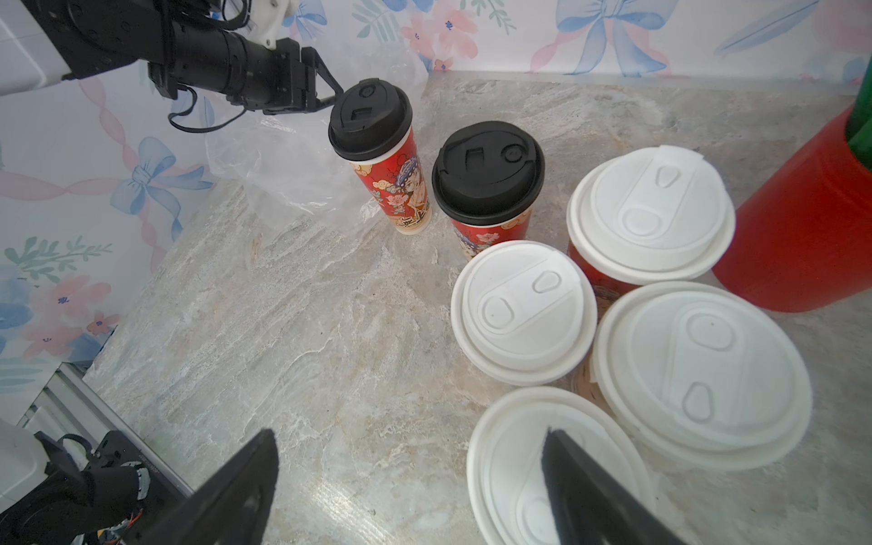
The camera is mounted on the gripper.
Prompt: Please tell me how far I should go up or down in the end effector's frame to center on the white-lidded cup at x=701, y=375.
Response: Go 0.022 m down.

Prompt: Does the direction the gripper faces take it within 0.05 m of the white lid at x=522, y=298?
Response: No.

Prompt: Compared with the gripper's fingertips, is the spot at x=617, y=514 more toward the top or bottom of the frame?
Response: The spot at x=617, y=514 is closer to the bottom edge than the gripper's fingertips.

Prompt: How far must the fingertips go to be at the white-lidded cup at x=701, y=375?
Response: About 0.150 m.

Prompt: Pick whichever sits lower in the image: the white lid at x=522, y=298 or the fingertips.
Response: The fingertips are lower in the image.

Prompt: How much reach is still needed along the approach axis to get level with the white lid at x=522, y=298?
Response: Around 0.101 m forward.

